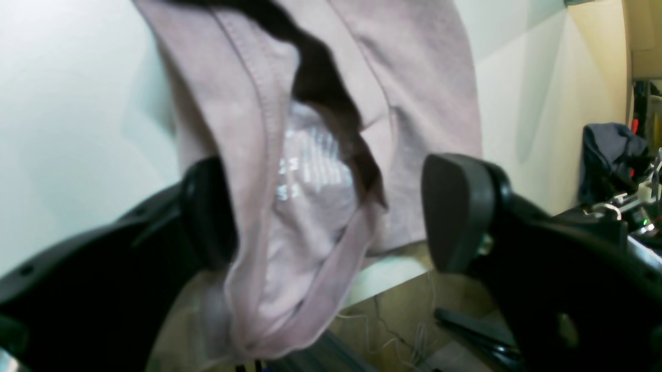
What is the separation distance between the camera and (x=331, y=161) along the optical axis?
0.467ft

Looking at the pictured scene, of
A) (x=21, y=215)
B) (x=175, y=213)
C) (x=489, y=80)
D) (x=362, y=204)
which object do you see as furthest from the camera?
(x=489, y=80)

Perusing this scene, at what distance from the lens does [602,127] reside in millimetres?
595

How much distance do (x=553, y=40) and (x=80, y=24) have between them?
1.742ft

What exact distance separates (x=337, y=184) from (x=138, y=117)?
0.310 ft

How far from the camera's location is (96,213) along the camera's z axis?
0.12 meters

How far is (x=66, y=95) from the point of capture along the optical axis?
0.11 metres

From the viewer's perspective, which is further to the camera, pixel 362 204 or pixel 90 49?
pixel 362 204

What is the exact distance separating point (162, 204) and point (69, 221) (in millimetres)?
72

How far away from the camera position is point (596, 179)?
1.987ft

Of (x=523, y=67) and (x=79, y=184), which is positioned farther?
(x=523, y=67)

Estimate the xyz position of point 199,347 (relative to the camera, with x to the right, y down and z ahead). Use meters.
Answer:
(-0.070, 0.081, 0.142)

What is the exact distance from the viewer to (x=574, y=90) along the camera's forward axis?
478mm

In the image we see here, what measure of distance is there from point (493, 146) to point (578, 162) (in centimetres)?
34.7

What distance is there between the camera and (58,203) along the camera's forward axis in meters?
0.11

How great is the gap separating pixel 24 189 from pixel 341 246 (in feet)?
0.44

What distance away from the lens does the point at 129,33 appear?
11.6cm

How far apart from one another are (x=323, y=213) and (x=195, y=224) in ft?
0.26

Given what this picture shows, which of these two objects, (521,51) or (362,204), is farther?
(521,51)

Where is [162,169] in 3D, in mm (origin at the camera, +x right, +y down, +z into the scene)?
(-80, -9, 128)

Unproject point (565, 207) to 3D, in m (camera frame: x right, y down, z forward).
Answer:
(0.434, 0.036, 0.529)

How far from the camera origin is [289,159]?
5.15 inches

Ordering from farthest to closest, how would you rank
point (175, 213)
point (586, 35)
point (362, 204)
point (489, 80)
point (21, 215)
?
point (586, 35) > point (489, 80) > point (362, 204) > point (21, 215) > point (175, 213)
